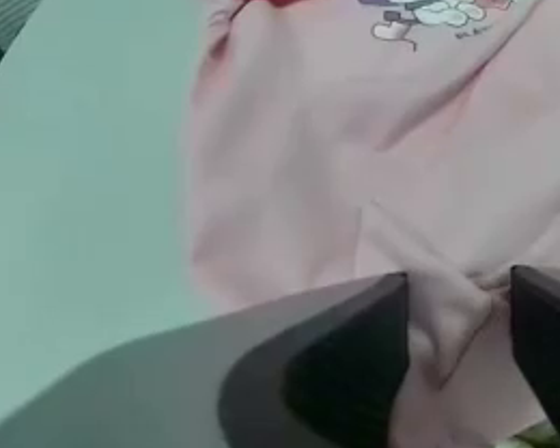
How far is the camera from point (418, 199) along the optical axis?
11.8cm

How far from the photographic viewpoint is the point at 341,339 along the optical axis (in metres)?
0.088

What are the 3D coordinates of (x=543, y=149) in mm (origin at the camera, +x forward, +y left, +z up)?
(98, -102, 24)

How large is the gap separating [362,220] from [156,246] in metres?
0.096

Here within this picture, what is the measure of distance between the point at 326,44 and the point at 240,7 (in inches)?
2.82

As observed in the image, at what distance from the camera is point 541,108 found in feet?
0.342

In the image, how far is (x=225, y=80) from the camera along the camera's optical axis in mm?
165

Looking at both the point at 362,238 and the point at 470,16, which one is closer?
the point at 362,238

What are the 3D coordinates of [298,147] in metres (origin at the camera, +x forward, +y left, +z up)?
(0.141, -0.007, 0.032)

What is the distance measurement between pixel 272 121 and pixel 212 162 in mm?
31

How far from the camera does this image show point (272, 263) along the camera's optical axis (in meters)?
0.127

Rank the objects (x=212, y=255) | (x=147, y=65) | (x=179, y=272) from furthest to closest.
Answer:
(x=147, y=65), (x=179, y=272), (x=212, y=255)

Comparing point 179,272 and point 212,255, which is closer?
point 212,255

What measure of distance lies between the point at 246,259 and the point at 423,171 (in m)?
0.075

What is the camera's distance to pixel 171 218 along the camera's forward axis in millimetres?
168

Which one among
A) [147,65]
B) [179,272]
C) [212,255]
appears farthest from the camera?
[147,65]

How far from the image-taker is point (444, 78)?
12.4 centimetres

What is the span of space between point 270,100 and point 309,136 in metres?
0.033

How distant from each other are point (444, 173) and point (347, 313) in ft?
0.217

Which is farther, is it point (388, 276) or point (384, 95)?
point (384, 95)

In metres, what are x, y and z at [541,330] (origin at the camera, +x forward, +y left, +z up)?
(0.082, -0.075, -0.040)

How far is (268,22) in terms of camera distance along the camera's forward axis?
18.9cm

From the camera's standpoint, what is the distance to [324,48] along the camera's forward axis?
175 millimetres
